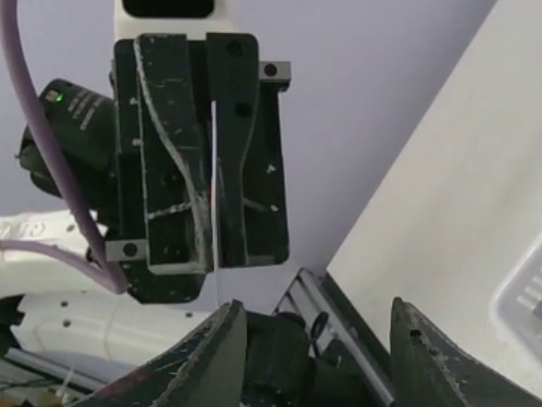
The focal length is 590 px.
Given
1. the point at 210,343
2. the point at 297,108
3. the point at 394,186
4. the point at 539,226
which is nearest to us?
the point at 210,343

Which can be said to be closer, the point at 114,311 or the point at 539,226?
the point at 539,226

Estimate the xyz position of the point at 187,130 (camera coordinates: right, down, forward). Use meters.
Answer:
(-0.031, -0.027, 0.227)

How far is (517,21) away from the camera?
69.1 cm

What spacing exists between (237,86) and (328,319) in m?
0.53

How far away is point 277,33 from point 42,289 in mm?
475

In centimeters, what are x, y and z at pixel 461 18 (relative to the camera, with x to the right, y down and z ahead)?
(27.6, -26.7, 83.5)

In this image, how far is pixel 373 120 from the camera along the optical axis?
0.85 meters

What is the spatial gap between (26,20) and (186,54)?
0.56 m

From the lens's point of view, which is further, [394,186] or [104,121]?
[394,186]

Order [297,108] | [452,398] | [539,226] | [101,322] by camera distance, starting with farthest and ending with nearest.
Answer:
[297,108]
[101,322]
[539,226]
[452,398]

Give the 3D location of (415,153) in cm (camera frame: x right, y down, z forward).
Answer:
(18.8, -6.5, 75.2)

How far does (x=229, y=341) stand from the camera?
0.12 metres

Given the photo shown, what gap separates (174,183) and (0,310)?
1.138 ft

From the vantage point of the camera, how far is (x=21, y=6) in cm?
72.5

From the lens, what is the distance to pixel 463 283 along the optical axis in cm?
53.8

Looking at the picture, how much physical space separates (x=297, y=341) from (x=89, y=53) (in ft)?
1.47

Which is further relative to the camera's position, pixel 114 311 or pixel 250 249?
pixel 114 311

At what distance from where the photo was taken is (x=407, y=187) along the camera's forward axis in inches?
28.62

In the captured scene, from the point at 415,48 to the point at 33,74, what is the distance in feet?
1.65

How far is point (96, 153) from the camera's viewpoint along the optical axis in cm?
32.6

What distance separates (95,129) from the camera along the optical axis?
0.33 m

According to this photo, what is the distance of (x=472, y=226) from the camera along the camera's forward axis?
570 mm
